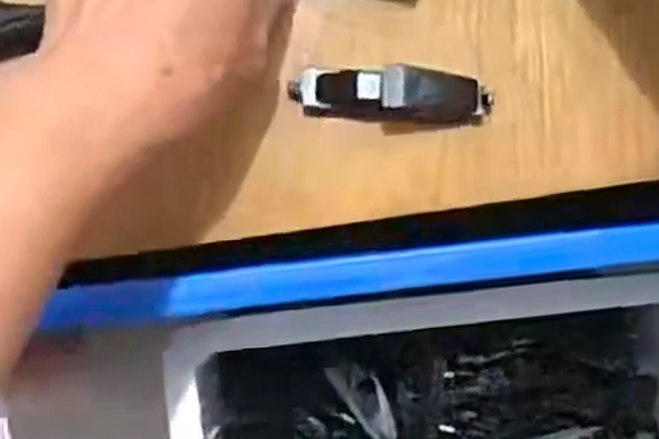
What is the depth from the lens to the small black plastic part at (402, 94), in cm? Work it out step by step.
Edges: (287, 85), (492, 103)
Actual span across the view ≈ 8.5 cm
Span in pixels = sqrt((492 - 287)^2 + (103 - 85)^2) = 206 px
Focal length ≈ 910 px
Depth = focal length * actual span / span in pixels = 910 * 8.5 / 206 = 37.5 cm
